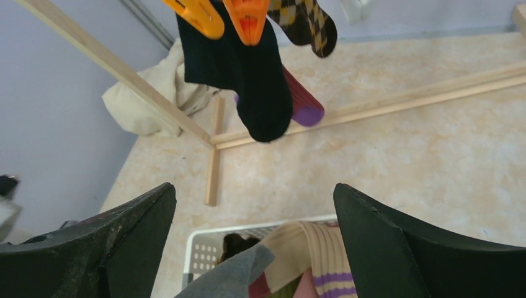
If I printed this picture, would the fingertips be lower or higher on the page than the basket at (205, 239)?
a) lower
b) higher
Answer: b
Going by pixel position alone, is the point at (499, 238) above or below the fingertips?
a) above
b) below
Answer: b
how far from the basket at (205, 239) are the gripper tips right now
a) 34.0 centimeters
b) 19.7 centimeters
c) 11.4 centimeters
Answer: a
